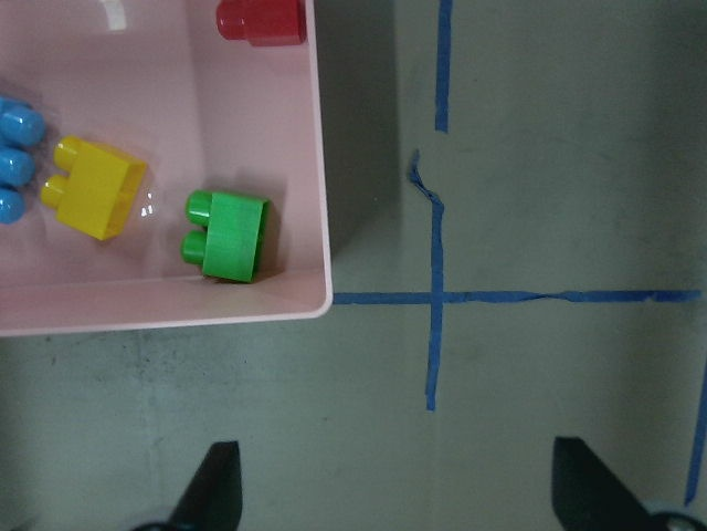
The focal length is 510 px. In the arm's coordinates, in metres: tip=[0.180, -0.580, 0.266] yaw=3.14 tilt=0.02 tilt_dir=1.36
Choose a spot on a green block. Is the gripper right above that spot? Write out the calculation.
Green block: pixel (227, 251)
Where the gripper would land: (372, 292)
Gap right in the image ~ -0.110 m
Gap up in the image ~ 0.040 m
Image right, in the arm's axes = (cos(yaw), sin(yaw)) = (cos(3.14), sin(3.14)) = (-1.000, 0.002)
Image up, in the arm's axes = (-sin(yaw), cos(yaw)) = (-0.002, -1.000)
Move = gap right * image right + gap up * image up = -0.110 * (-1.000, 0.002) + 0.040 * (-0.002, -1.000) = (0.110, -0.040) m
New position = tip + move = (0.180, -0.580) + (0.110, -0.040) = (0.290, -0.620) m
Distance to move = sqrt(0.110**2 + (-0.040)**2) = 0.117 m
Lined up (within 0.02 m)? 0.117 >= 0.02, so no
